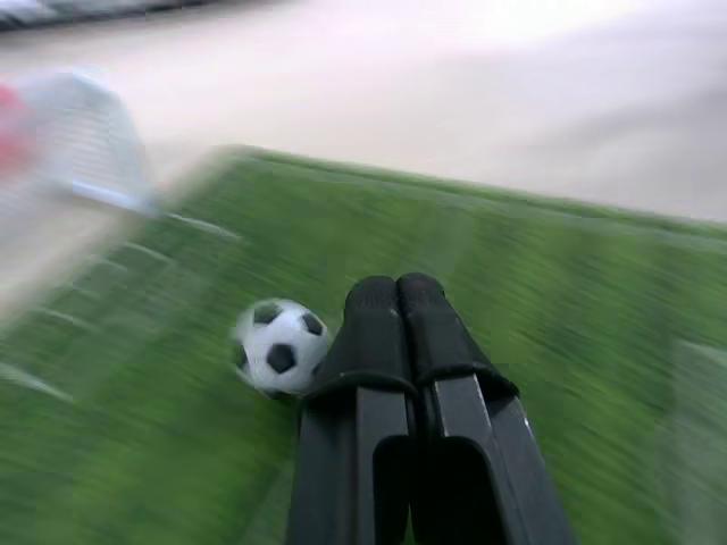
[request] Report the point-to-point distance between the soccer ball at x=282, y=346 and pixel x=336, y=245.
Options: 63 millimetres | 111 millimetres
[reply] 63 millimetres
[request] Looking from the camera, how much further away is pixel x=17, y=321 than the soccer ball at x=282, y=346?
Options: 26 millimetres | 46 millimetres
[reply] 46 millimetres
[request] Please tell me the depth of pixel x=361, y=325 as seen from the camera.
Options: 76 millimetres | 777 millimetres | 164 millimetres | 357 millimetres
[reply] 76 millimetres
[request] Depth of pixel x=206, y=461 from the viewer?
Options: 829 millimetres | 108 millimetres | 420 millimetres | 213 millimetres
[reply] 108 millimetres
[request] How far off is pixel x=215, y=270 from whoever took this picture?
Options: 78 millimetres | 114 millimetres | 165 millimetres
[reply] 165 millimetres
[request] What's the camera's distance to pixel x=336, y=245?
Options: 1722 millimetres | 167 millimetres | 792 millimetres | 364 millimetres
[reply] 167 millimetres
[request] What is the distance between the camera and pixel x=148, y=346?
Options: 140 millimetres | 77 millimetres
[reply] 140 millimetres
[request] How far back from the lens is pixel x=266, y=311?
Options: 42 millimetres | 84 millimetres | 59 millimetres | 120 millimetres
[reply] 120 millimetres
